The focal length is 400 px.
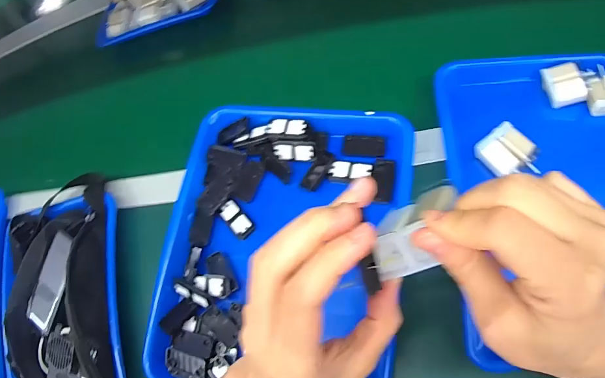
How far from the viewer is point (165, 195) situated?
477mm

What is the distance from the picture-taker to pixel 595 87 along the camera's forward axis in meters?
0.350

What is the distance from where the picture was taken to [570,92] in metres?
0.360

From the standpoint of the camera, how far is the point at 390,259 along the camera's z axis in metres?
0.198

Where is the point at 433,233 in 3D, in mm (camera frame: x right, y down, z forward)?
(54, 19, 159)

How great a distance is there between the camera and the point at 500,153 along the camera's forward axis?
366 millimetres

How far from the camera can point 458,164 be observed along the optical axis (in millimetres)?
375

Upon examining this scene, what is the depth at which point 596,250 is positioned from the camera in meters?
0.115

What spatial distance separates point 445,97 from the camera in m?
0.399

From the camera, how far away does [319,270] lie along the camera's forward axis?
0.148 meters
